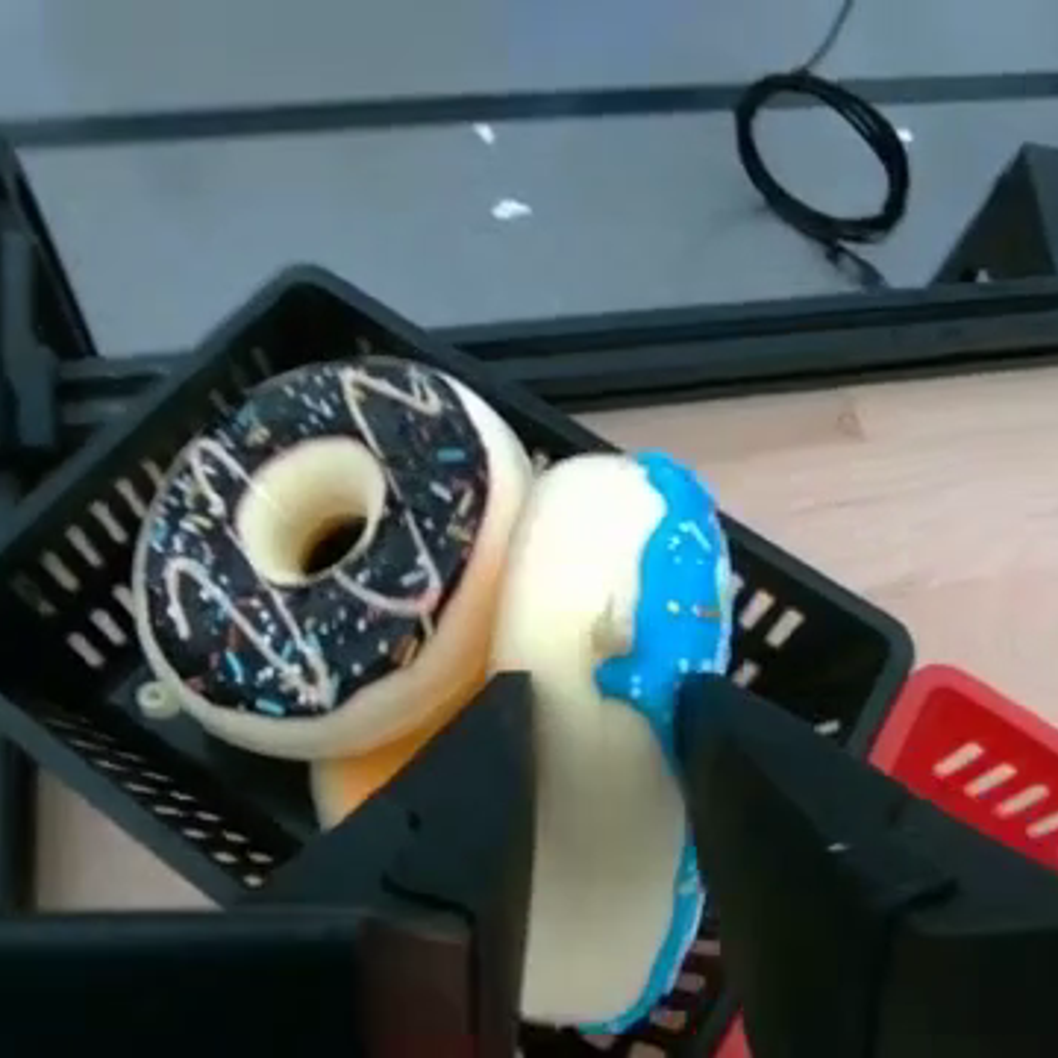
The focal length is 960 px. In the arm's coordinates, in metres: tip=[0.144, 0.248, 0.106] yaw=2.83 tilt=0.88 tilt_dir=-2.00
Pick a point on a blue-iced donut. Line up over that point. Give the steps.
Blue-iced donut: at (630, 706)
Where the gripper would land: (600, 713)
Error right in the picture: about 0.004 m
Error up in the picture: about 0.001 m
Picture right, in the arm's axes = (cos(yaw), sin(yaw)) = (cos(2.83), sin(2.83)) = (-0.952, 0.307)
Picture up, in the arm's axes = (-sin(yaw), cos(yaw)) = (-0.307, -0.952)
Move = error right * picture right + error up * picture up = 0.004 * (-0.952, 0.307) + 0.001 * (-0.307, -0.952) = (-0.004, 0.000) m
Goal = tip + move = (0.144, 0.248) + (-0.004, 0.000) = (0.140, 0.248) m
Length of the move = sqrt((-0.004)^2 + 0.000^2) = 0.004 m
Lined up already (within 0.02 m)? 0.004 < 0.02, so yes
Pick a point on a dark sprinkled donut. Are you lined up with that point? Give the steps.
Dark sprinkled donut: at (312, 559)
Where the gripper would land: (600, 713)
Error right in the picture: about -0.042 m
Error up in the picture: about 0.054 m
Picture right, in the arm's axes = (cos(yaw), sin(yaw)) = (cos(2.83), sin(2.83)) = (-0.952, 0.307)
Picture up, in the arm's axes = (-sin(yaw), cos(yaw)) = (-0.307, -0.952)
Move = error right * picture right + error up * picture up = -0.042 * (-0.952, 0.307) + 0.054 * (-0.307, -0.952) = (0.023, -0.064) m
Goal = tip + move = (0.144, 0.248) + (0.023, -0.064) = (0.167, 0.184) m
Length of the move = sqrt(0.023^2 + (-0.064)^2) = 0.068 m
Lined up (within 0.02 m)? 0.068 >= 0.02, so no
